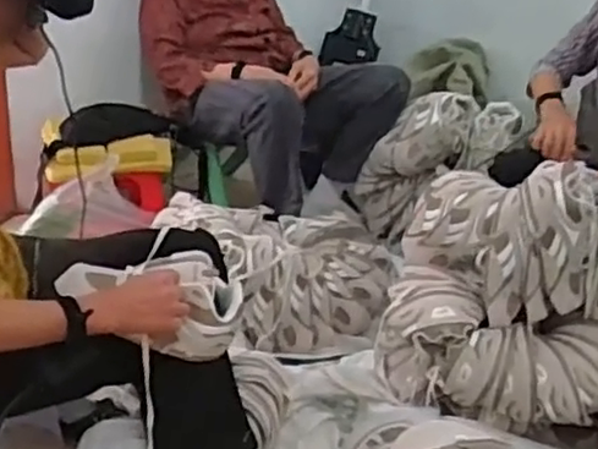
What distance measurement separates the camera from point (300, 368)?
4.760ft

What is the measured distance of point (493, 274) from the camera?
1252 mm

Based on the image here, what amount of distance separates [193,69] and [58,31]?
0.422 meters

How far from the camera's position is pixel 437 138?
182.7 cm

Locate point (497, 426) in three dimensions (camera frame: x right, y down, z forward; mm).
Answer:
(326, 332, 1283)

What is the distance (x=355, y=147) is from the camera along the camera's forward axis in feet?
6.467

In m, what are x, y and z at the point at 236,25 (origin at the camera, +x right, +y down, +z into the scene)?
(-0.157, -0.502, 1.977)

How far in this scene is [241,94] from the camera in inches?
70.38

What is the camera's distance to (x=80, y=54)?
6.839 feet

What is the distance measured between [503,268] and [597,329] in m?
0.199

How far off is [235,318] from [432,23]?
1.557m

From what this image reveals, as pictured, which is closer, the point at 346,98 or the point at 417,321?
the point at 417,321

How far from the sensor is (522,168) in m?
1.401

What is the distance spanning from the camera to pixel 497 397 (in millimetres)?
1258

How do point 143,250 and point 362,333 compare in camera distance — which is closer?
point 143,250

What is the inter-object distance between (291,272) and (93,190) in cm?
59.4

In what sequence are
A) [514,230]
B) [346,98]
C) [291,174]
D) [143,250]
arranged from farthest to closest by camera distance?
[346,98], [291,174], [514,230], [143,250]

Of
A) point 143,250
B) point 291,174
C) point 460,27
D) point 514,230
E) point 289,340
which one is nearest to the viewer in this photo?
point 143,250

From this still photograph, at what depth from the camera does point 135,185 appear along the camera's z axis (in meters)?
1.917

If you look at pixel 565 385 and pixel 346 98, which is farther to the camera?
pixel 346 98

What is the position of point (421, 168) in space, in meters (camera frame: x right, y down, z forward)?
(0.288, -0.133, 1.849)

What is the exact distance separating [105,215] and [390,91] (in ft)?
2.443

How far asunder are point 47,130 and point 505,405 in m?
1.225
